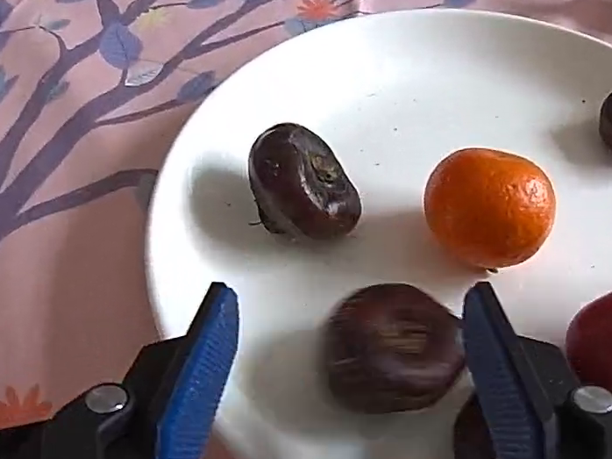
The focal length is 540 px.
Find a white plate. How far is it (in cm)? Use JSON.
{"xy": [397, 90], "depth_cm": 25.3}
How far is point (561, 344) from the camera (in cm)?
17.0
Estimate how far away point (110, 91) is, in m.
0.268
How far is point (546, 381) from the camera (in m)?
0.082
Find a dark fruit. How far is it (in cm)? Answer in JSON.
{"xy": [304, 193], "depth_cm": 17.5}
